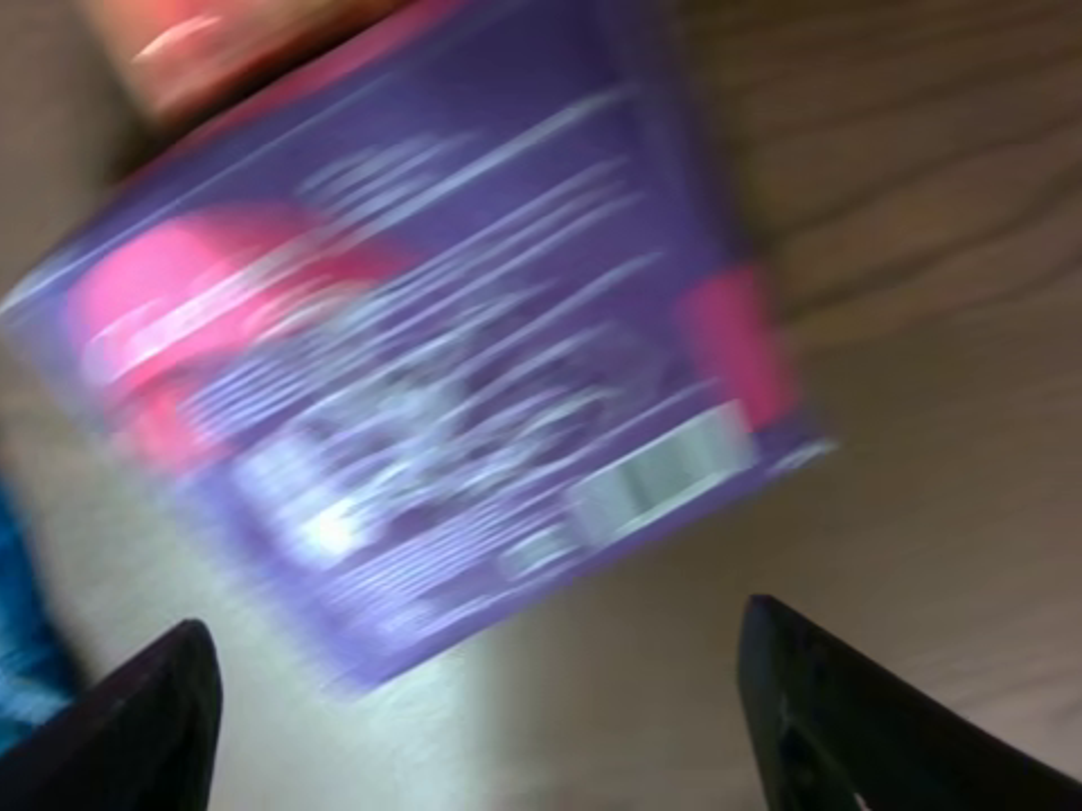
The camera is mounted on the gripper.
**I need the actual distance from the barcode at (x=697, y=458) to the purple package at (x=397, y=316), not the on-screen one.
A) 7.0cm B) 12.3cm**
A

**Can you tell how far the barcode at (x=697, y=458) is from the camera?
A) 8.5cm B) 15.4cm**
B

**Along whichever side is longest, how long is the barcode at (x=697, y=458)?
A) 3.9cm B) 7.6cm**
A

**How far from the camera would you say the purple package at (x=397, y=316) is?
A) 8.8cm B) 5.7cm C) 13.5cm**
C

